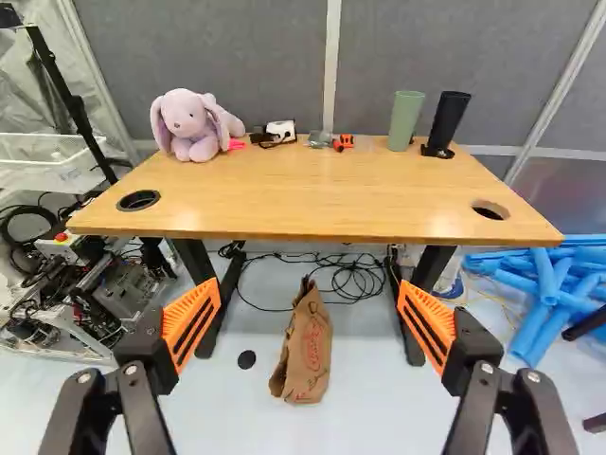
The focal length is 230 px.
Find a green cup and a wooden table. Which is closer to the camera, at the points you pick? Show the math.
Green cup: at (404, 119), depth ≈ 71.0 cm
Wooden table: at (311, 205), depth ≈ 53.1 cm
Depths: 53.1 < 71.0
Closer: wooden table
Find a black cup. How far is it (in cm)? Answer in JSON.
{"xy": [447, 124], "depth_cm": 73.7}
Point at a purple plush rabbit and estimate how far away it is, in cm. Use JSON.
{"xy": [188, 128], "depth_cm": 63.2}
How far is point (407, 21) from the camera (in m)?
0.715
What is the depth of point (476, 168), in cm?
69.3
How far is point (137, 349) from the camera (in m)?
0.105
